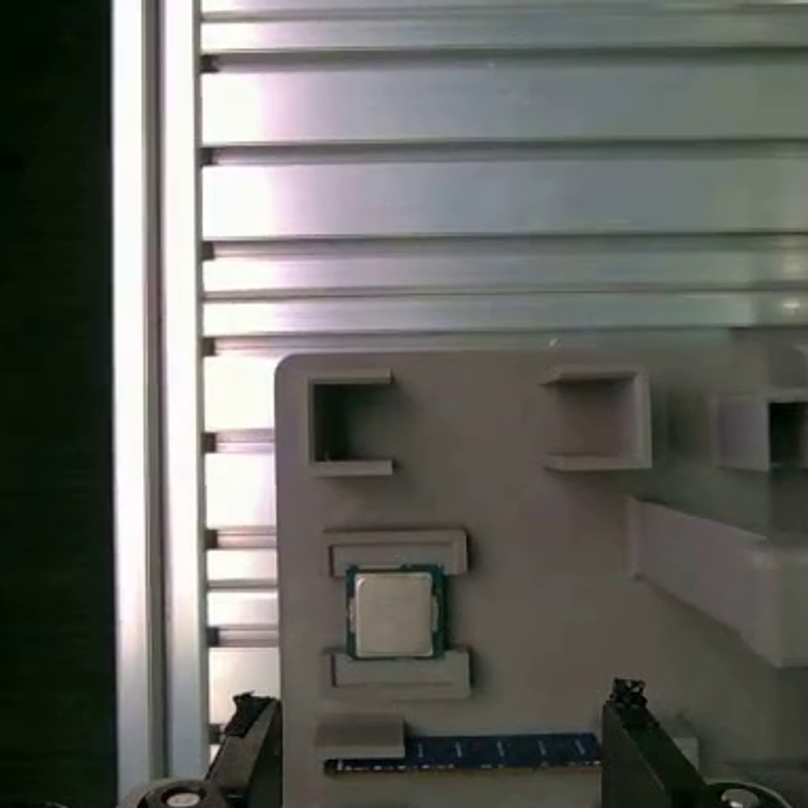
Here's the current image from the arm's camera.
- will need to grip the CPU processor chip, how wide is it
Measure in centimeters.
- Approximately 3.7 cm.
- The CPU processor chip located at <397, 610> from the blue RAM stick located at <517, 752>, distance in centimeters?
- Around 7.1 cm.
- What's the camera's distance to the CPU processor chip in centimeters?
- 32.2 cm, roughly.
